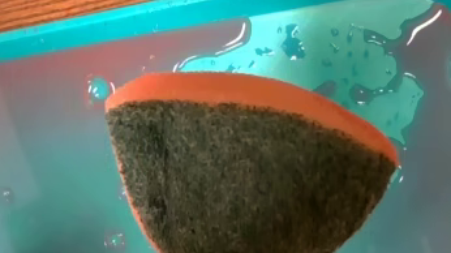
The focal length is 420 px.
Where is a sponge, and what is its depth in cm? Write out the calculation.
Position in the image: (257, 168)
Edge pixels: (156, 247), (388, 178)
Apparent size = sqrt((388 - 156)^2 + (247 - 178)^2) = 242 px
Physical size: about 4.7 cm
Distance = focal length * physical size / apparent size = 420 * 4.7 / 242 = 8.2 cm
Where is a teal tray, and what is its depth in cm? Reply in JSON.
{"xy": [381, 31], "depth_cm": 20.6}
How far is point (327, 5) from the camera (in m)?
0.210
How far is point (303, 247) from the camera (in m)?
0.079
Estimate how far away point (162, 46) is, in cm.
23.8
